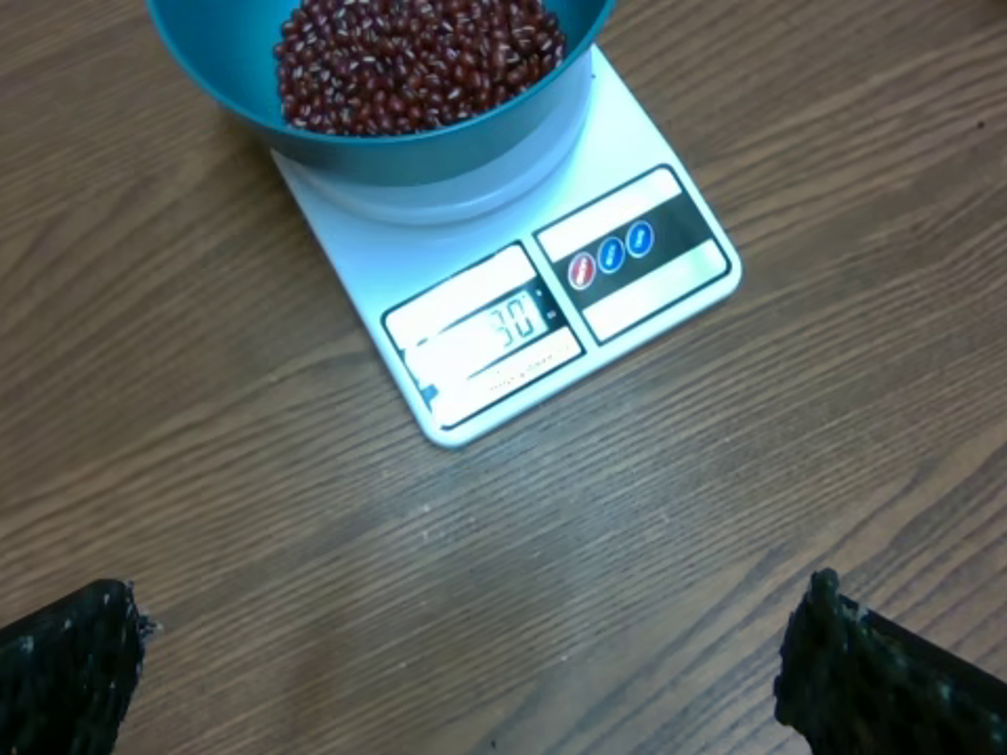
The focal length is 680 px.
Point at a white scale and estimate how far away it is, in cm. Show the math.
Position in the image: (519, 269)
Edges: (357, 307), (664, 139)
Size in pixels = √((664 − 357)² + (307 − 139)²) = 350 px
Physical size ≈ 15.1 cm
Distance from the camera = focal length × physical size ÷ size in pixels = 680 × 15.1 ÷ 350 = 29.3 cm
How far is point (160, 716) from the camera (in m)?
0.268
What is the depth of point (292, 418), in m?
0.294
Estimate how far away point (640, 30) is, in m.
0.334
